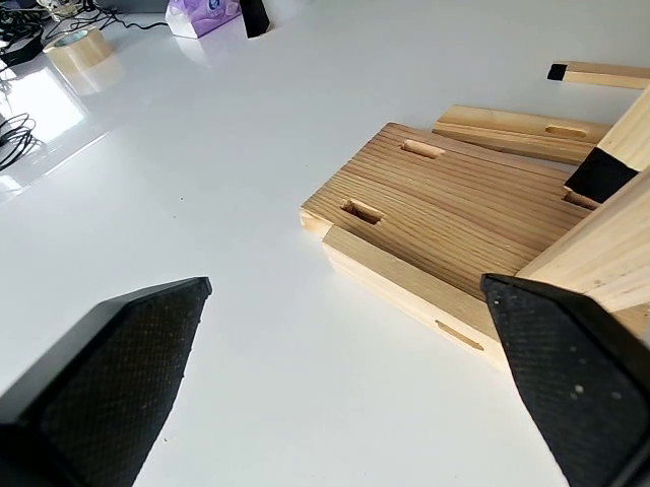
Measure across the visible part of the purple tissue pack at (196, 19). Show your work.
True size ≈ 12.5 cm
Edge pixels: (166, 19), (233, 19)
Size in the image = 233 - 166 = 67 px
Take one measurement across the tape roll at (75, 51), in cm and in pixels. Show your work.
True size ≈ 11.0 cm
Edge pixels: (53, 63), (103, 38)
Size in the image = √((103 - 53)² + (63 - 38)²) = 56 px
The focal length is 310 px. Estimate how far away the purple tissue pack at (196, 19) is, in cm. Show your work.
Depth = focal length · true size / size in the image = 310 · 12.5 / 67 = 57.8 cm
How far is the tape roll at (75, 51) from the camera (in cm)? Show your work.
Depth = focal length · true size / size in the image = 310 · 11.0 / 56 = 60.9 cm
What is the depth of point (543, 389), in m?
0.069
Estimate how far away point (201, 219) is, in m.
0.321
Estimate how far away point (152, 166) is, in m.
0.393
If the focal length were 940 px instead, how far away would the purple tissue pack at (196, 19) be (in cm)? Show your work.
Depth = focal length · true size / size in the image = 940 · 12.5 / 67 = 175.4 cm
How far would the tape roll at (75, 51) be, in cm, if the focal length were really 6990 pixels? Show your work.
Depth = focal length · true size / size in the image = 6990 · 11.0 / 56 = 1373.0 cm
